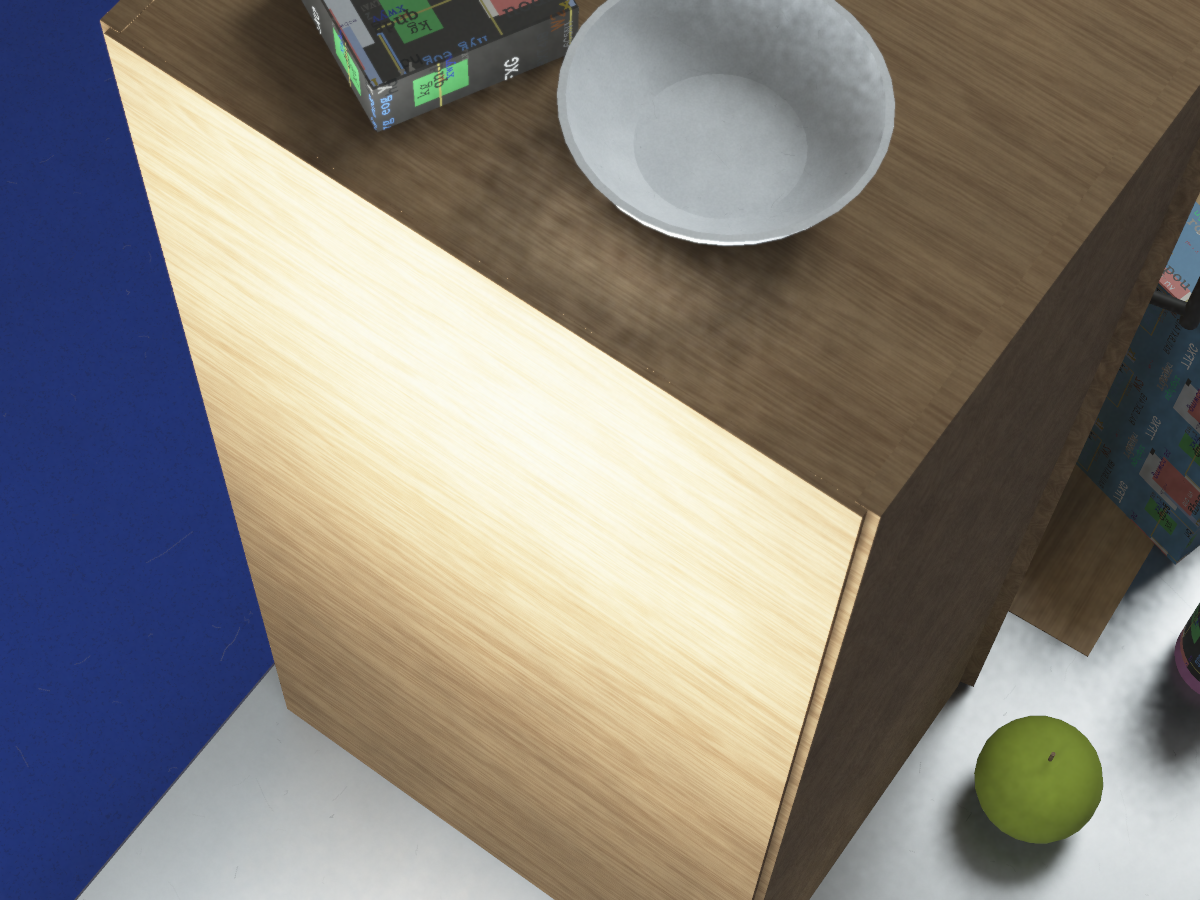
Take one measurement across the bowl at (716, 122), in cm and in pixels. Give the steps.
True span ~ 11.4 cm
Edges: (560, 122), (893, 122)
Span in pixels = 893 - 560 = 333 px
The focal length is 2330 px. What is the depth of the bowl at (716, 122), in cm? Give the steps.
Distance from the camera = focal length * true span / span in pixels = 2330 * 11.4 / 333 = 79.8 cm
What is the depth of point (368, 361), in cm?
93.3
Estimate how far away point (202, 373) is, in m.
1.072
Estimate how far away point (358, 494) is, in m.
1.066
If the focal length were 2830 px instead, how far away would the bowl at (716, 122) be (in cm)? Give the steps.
Distance from the camera = focal length * true span / span in pixels = 2830 * 11.4 / 333 = 96.9 cm
